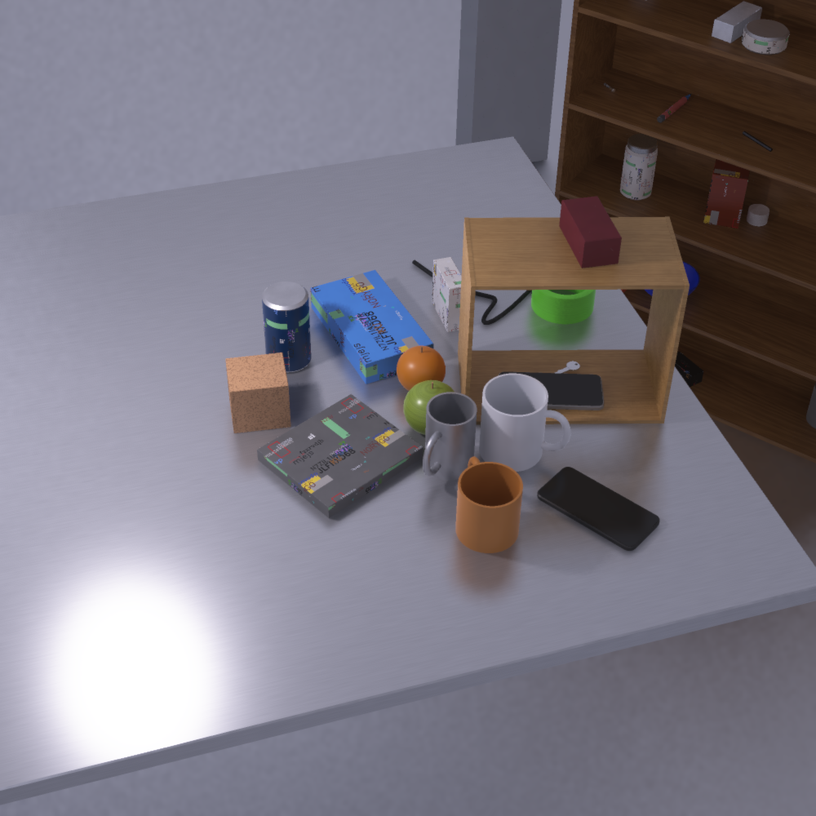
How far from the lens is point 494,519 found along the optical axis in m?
1.718

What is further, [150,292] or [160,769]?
[160,769]

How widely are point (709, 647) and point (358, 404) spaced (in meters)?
1.090

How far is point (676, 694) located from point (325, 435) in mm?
1058

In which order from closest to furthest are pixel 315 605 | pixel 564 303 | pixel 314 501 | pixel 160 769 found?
1. pixel 315 605
2. pixel 314 501
3. pixel 564 303
4. pixel 160 769

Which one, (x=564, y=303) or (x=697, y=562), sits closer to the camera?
(x=697, y=562)

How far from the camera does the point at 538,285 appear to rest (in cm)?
178.2

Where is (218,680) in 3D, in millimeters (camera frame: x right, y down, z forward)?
(-220, 316, 1607)

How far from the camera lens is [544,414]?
1833 mm

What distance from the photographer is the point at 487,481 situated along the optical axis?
1784mm

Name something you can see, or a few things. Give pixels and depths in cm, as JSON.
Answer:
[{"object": "can", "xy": [287, 324], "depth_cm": 195.3}, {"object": "box", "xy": [367, 323], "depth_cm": 204.3}]

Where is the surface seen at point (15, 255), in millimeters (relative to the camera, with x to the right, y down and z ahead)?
(-631, -245, 2224)

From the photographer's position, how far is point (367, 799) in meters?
2.417

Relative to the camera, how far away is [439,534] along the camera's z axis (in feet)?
5.848

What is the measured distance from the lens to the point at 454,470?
184.5cm

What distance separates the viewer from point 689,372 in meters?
3.215

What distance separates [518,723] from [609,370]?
822mm

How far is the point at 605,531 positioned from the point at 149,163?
2.525m
